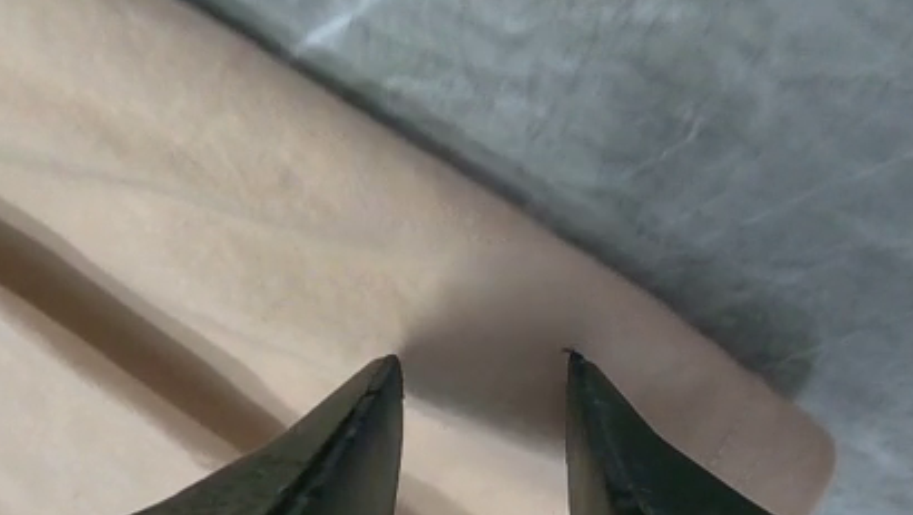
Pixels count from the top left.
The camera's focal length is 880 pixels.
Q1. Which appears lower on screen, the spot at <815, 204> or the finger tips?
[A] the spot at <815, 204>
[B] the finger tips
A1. B

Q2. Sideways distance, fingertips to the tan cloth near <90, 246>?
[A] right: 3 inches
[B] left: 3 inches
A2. B

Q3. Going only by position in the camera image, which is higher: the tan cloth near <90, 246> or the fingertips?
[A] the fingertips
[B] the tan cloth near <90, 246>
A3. B

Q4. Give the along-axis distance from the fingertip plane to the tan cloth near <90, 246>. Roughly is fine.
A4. 1 inch

